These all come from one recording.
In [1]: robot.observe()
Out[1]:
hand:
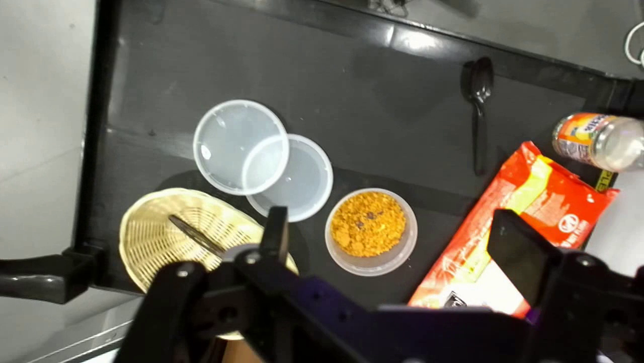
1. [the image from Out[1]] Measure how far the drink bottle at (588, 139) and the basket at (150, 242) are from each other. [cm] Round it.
~55 cm
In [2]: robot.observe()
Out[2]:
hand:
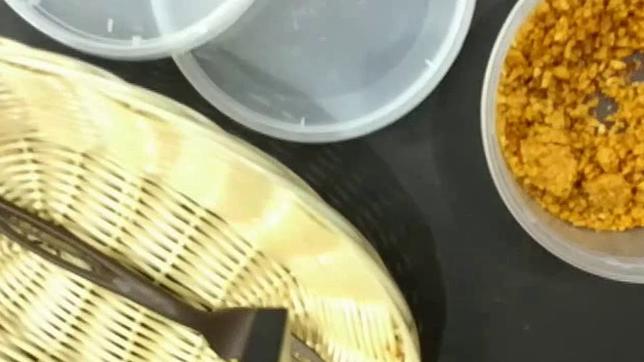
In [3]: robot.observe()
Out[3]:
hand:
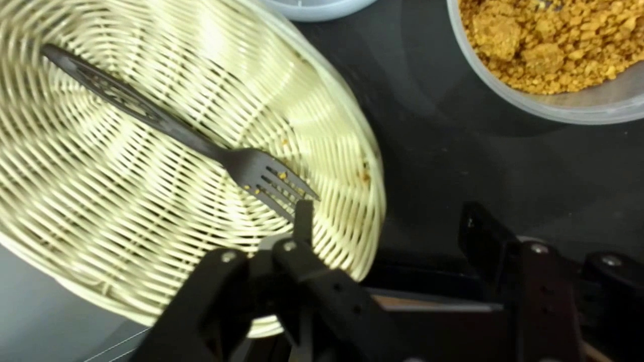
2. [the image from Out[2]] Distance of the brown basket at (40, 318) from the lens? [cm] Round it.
~32 cm
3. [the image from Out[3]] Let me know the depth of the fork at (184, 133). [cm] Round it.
~21 cm
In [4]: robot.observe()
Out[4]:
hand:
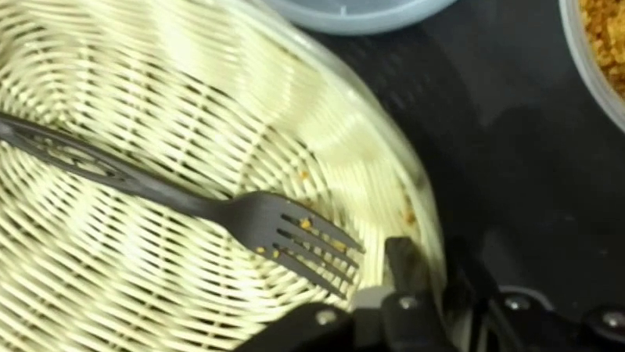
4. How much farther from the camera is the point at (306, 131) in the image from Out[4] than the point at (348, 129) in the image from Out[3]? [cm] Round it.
3 cm
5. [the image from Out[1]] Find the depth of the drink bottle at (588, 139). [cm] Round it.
~43 cm
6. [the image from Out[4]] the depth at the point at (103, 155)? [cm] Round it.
~22 cm
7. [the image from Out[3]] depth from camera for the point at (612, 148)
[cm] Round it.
~19 cm
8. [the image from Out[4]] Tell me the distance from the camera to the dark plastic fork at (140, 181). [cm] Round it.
~22 cm
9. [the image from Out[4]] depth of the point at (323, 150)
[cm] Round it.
~20 cm
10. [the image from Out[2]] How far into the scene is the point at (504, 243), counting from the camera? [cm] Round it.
~30 cm
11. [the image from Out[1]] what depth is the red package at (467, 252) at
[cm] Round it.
~49 cm
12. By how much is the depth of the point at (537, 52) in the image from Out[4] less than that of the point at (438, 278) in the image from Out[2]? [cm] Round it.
11 cm
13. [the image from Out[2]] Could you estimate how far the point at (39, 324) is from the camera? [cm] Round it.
~32 cm
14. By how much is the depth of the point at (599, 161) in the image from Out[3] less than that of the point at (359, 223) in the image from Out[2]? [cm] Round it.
11 cm
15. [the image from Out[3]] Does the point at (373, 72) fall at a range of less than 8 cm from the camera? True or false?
false
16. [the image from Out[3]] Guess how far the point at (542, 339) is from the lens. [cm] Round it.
~7 cm
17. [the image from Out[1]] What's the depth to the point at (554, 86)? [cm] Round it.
~47 cm
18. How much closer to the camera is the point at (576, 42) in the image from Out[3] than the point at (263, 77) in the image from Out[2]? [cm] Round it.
13 cm
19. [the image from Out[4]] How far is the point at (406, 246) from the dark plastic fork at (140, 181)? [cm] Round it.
~11 cm
